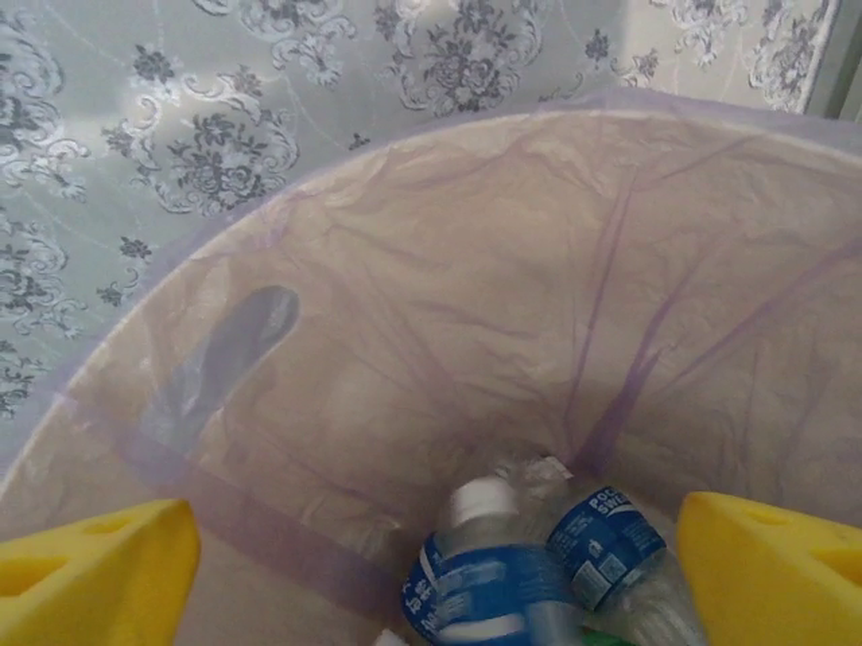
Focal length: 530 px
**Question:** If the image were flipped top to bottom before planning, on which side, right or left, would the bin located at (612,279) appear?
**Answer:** right

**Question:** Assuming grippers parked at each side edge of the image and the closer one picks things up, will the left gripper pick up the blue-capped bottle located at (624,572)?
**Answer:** no

